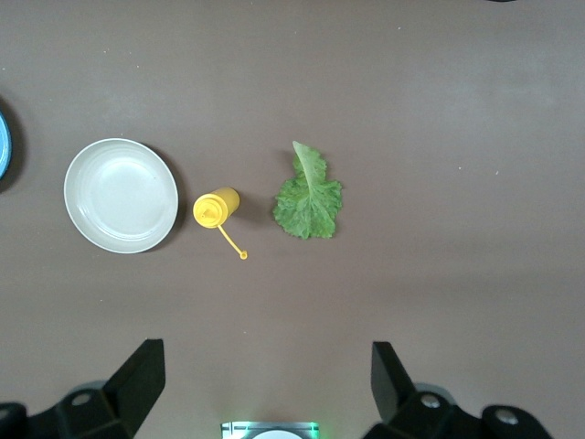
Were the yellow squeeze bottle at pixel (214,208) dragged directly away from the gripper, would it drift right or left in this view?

left

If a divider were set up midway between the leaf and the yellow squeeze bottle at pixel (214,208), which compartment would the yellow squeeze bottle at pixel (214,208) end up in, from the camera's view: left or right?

left

